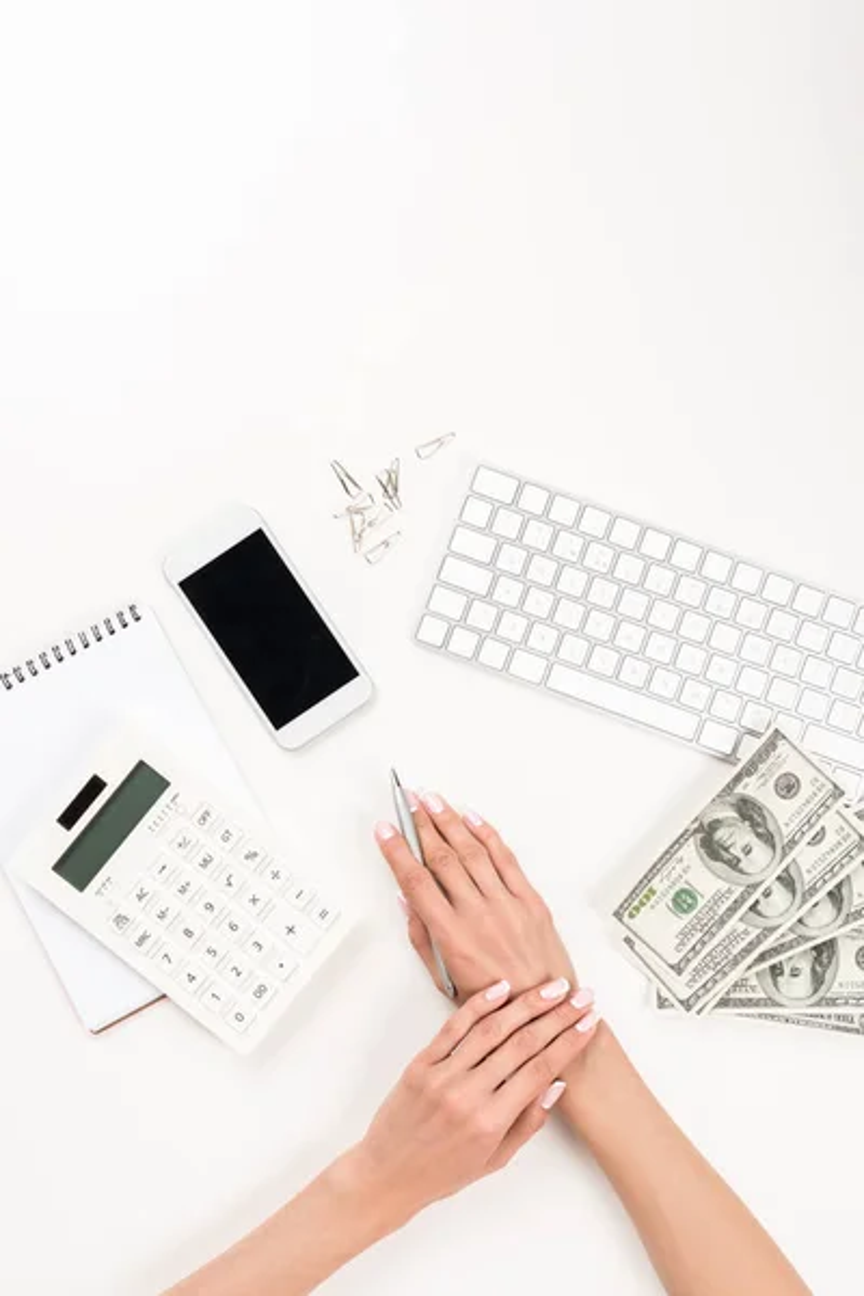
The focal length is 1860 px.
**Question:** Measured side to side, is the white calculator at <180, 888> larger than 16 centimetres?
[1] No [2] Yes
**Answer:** [1] No

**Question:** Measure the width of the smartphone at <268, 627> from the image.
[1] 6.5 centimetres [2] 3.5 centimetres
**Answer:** [1] 6.5 centimetres

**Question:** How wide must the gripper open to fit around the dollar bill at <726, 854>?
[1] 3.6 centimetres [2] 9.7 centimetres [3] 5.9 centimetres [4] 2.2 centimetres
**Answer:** [3] 5.9 centimetres

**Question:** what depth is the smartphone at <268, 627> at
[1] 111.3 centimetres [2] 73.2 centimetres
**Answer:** [1] 111.3 centimetres

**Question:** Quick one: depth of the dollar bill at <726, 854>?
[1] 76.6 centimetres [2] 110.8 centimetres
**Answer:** [2] 110.8 centimetres

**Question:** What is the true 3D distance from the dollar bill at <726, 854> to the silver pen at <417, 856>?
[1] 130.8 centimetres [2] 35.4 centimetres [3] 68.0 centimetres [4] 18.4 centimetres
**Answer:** [4] 18.4 centimetres

